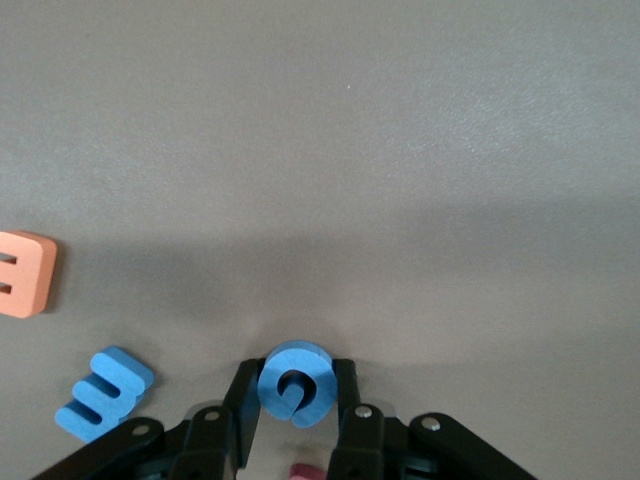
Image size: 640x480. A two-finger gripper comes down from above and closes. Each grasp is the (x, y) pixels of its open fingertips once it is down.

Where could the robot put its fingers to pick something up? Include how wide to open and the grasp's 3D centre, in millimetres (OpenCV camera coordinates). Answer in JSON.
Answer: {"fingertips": [[62, 361], [155, 426]], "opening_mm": 46, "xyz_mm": [-87, 62, 157]}

